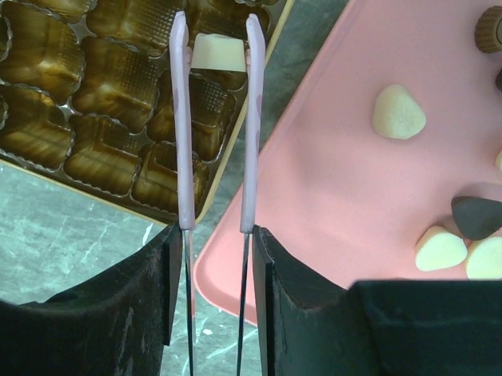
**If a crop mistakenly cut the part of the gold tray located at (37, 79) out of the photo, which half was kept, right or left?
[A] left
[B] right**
B

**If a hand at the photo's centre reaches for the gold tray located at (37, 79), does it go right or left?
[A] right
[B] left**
B

